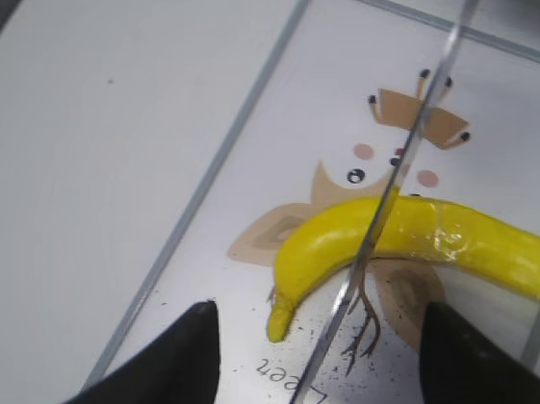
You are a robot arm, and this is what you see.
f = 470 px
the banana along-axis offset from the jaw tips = 13.0 centimeters
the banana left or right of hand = right
